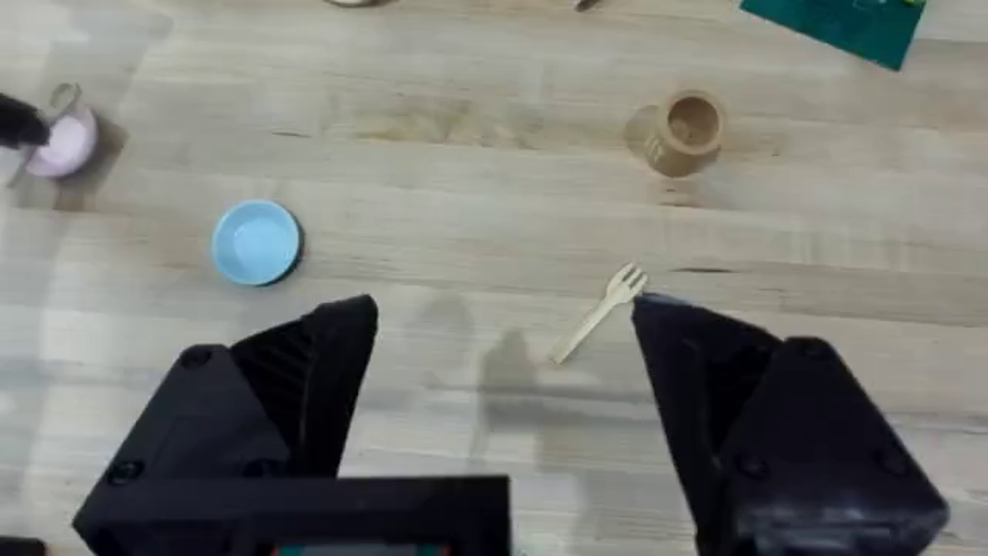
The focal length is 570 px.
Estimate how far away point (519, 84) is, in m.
0.54
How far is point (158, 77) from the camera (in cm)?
55.2
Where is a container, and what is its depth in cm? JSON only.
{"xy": [678, 132], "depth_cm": 50.5}
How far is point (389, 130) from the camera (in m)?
0.54
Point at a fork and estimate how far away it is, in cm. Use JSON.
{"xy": [601, 311], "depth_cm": 50.2}
